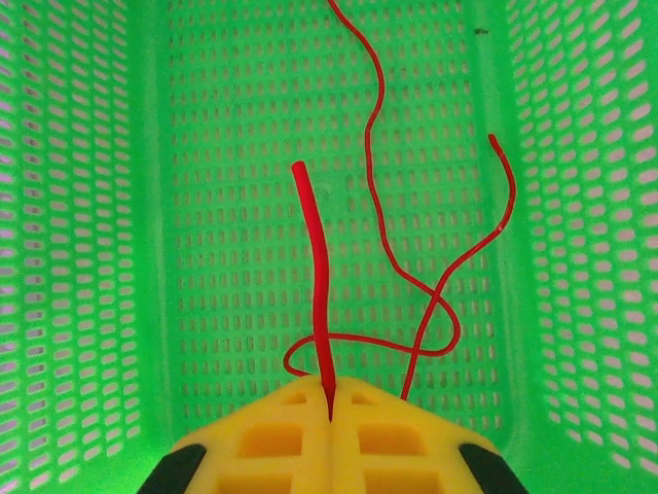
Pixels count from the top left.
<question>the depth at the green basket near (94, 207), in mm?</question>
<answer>Seen from the camera, the green basket near (94, 207) lies at a depth of 194 mm.</answer>
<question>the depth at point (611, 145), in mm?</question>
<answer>Seen from the camera, point (611, 145) lies at a depth of 145 mm.</answer>
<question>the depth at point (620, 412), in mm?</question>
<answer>Seen from the camera, point (620, 412) lies at a depth of 148 mm.</answer>
